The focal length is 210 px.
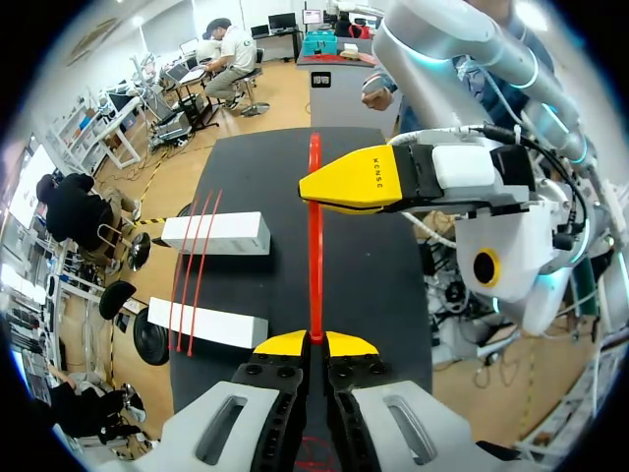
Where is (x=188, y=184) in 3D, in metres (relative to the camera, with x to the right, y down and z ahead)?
(-1.271, -0.571, 1.673)

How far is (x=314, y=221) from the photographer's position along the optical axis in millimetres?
112

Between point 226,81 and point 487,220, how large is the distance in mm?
2399

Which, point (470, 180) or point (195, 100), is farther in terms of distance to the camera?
point (195, 100)

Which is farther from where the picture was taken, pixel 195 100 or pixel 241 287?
pixel 195 100

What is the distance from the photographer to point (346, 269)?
0.504 metres

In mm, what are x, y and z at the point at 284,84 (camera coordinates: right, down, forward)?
(-528, -2414, 2448)

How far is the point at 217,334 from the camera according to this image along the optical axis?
13.23 inches

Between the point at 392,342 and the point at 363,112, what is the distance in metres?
1.784

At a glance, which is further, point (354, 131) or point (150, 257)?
point (150, 257)

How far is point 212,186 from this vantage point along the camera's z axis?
0.623m

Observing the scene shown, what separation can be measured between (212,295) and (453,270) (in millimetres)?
1224

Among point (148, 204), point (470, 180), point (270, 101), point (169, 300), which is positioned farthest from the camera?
point (270, 101)

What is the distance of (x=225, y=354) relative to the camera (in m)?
0.416

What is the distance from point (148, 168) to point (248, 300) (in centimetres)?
263.1

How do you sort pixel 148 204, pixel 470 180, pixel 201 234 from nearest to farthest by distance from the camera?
pixel 470 180
pixel 201 234
pixel 148 204

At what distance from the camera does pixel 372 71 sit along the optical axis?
1.147 metres

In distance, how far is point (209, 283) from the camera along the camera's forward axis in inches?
19.26

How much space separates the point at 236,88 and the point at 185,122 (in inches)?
30.39

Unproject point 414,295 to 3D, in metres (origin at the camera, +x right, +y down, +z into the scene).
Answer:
(0.237, 0.131, 0.473)

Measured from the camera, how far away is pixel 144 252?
53.59 inches

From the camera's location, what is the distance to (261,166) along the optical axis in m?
0.651

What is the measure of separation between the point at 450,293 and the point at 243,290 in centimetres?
113.3
